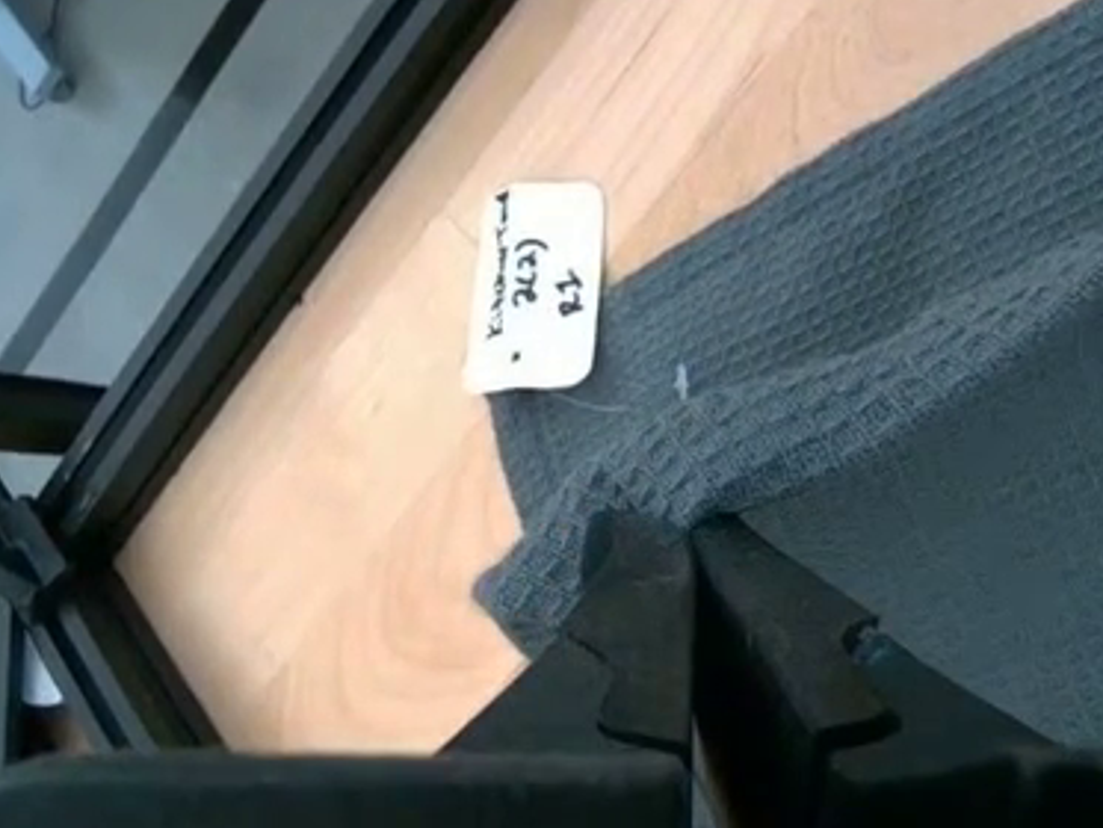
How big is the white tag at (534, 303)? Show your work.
True size ≈ 5.1 cm
Edges: (528, 389), (545, 180)
Size in the image = √((545 - 528)² + (389 - 180)²) = 210 px
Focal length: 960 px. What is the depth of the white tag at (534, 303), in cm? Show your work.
Distance = focal length · true size / size in the image = 960 · 5.1 / 210 = 23.3 cm
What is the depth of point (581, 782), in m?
0.035
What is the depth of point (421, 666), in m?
0.233
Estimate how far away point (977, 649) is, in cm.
17.4
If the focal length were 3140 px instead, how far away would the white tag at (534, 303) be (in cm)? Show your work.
Distance = focal length · true size / size in the image = 3140 · 5.1 / 210 = 76.3 cm
